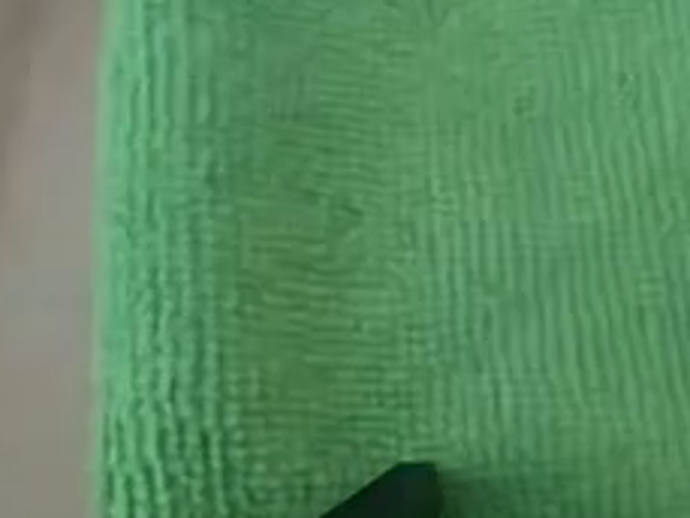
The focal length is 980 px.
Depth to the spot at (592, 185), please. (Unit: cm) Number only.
12.0
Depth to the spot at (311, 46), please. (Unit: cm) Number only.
12.9
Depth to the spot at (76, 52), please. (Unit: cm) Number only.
13.4
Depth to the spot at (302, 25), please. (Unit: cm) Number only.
13.0
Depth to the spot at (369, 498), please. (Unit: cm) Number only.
9.5
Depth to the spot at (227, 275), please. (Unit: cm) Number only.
11.9
